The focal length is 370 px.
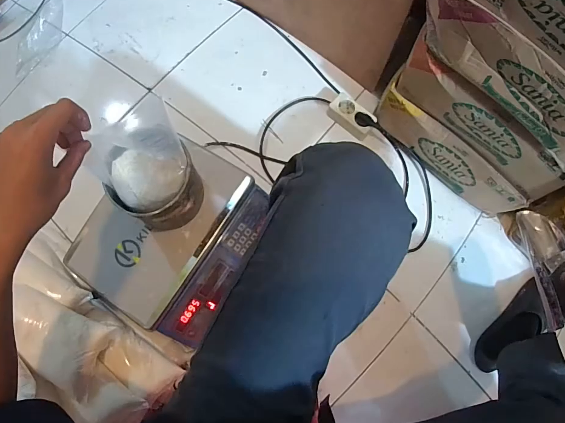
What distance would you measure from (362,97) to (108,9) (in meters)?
0.773

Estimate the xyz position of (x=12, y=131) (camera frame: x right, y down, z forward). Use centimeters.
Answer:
(-19.5, -6.6, 21.9)

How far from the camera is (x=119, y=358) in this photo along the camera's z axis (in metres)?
0.587

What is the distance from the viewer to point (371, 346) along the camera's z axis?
732 millimetres

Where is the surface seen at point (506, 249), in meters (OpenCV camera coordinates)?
(0.563, 0.076, 0.795)

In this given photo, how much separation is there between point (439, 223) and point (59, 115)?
77.6 cm

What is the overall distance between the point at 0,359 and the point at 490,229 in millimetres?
942

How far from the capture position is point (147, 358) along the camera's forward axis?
1.987 feet

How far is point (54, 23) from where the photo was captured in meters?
0.892

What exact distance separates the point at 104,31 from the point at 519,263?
126.2 cm

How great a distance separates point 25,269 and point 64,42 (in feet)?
2.407

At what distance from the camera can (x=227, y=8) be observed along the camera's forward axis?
917 millimetres

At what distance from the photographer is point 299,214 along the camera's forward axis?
0.897ft

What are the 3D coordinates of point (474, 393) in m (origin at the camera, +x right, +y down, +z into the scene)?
(0.464, 0.389, 0.695)

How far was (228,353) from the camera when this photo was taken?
0.308m

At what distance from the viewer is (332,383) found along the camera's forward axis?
708 mm

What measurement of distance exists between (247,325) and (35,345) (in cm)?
42.9

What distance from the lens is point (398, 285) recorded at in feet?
2.510
